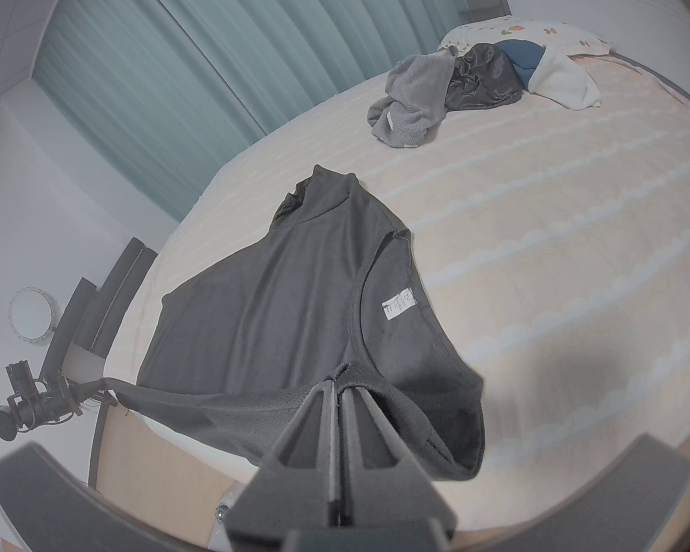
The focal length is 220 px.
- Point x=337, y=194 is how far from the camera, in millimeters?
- around 353 millimeters
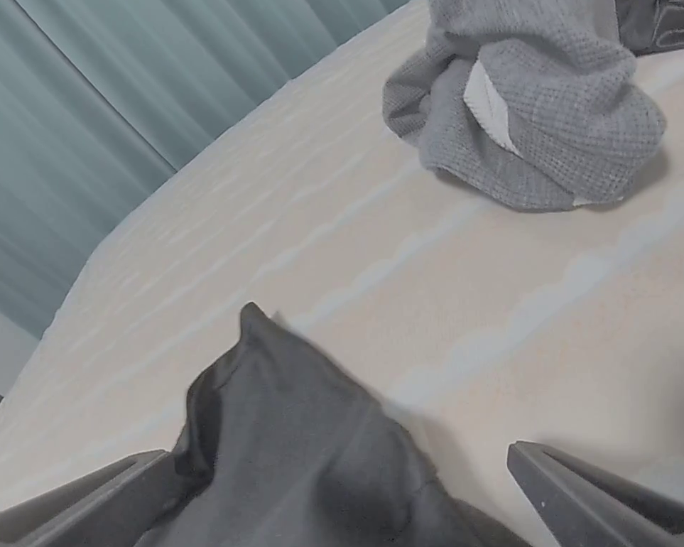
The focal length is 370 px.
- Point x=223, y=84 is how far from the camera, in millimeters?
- around 1196 millimeters
